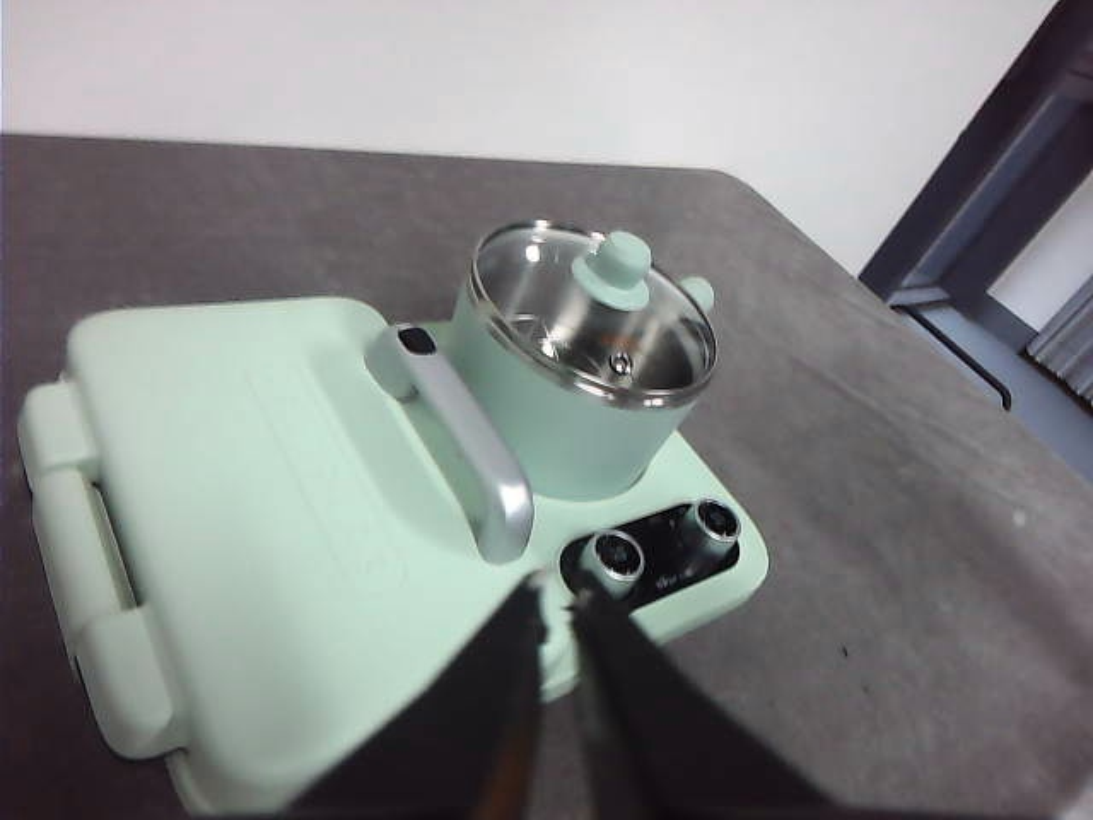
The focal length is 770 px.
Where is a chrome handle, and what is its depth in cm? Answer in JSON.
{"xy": [484, 474], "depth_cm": 35.4}
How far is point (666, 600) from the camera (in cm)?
43.1
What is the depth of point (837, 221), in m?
1.41
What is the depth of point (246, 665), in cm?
28.8
